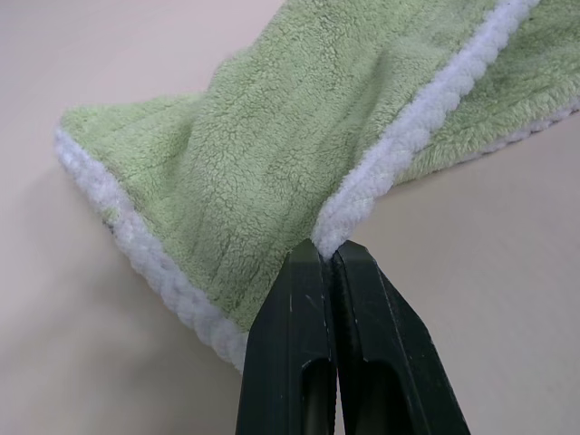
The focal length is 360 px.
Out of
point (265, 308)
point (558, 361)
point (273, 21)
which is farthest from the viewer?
point (273, 21)

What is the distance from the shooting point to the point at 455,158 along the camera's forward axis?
117mm

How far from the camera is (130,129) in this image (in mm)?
136

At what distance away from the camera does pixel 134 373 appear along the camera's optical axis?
11.1 centimetres

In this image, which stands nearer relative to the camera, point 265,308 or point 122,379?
point 265,308

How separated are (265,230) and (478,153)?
7.6 centimetres

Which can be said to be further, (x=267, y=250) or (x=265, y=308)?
(x=267, y=250)

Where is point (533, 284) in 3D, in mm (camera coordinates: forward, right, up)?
(104, 72, -19)

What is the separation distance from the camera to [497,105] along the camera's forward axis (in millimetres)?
119

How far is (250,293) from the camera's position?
0.102 metres

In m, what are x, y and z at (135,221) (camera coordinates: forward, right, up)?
(0.119, -0.052, -0.001)

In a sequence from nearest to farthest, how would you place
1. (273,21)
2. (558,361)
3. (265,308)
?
(265,308) → (558,361) → (273,21)

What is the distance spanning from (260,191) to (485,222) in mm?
73

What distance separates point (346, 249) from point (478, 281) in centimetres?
5.2

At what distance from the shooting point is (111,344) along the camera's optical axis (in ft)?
0.388

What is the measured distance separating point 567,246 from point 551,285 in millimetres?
14

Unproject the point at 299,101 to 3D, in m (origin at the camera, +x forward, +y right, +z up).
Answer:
(0.124, 0.003, 0.041)

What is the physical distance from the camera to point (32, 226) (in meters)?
0.159

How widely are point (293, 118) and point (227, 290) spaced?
6.1cm

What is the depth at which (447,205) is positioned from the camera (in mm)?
116

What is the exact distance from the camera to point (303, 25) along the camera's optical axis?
0.416 ft

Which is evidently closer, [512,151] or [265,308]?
[265,308]

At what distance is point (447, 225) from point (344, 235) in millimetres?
45
